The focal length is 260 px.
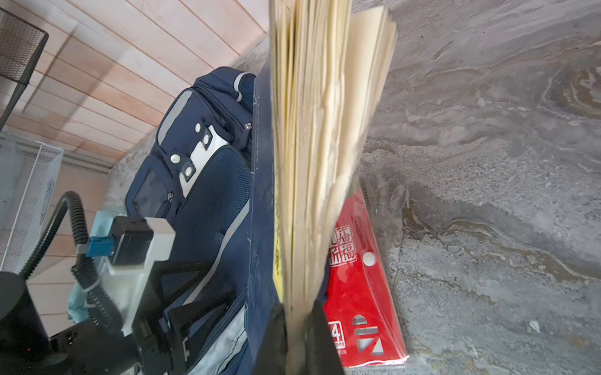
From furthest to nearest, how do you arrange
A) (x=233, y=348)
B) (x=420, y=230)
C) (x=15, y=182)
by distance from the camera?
(x=15, y=182) > (x=233, y=348) > (x=420, y=230)

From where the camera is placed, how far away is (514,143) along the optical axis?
0.223 meters

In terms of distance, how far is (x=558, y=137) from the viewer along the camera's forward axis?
0.207 metres

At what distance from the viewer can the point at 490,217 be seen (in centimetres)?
22.2

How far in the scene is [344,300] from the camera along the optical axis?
27.2 cm

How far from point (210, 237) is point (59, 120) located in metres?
0.649

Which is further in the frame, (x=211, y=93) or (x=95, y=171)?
(x=95, y=171)

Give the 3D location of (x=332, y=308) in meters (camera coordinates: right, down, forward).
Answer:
(0.033, 0.117, 0.279)

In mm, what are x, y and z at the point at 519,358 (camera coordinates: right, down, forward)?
(156, 113, 197)

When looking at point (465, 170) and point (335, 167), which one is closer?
point (335, 167)

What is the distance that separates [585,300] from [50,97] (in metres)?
0.934

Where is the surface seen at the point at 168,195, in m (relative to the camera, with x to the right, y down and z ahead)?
(-0.227, 0.011, 0.438)

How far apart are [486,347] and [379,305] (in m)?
0.081

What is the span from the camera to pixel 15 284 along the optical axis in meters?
0.184

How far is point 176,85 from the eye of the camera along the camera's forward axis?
0.601 metres

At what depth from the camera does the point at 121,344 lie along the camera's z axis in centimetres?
23.6

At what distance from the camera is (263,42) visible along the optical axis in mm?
475

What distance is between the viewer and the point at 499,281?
21.1 cm

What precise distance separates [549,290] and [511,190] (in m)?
0.070

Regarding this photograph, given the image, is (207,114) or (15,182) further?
(15,182)

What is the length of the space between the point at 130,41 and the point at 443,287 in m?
0.644

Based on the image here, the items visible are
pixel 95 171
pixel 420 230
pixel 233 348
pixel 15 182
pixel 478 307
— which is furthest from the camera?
pixel 95 171

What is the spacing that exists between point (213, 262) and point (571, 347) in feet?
1.078
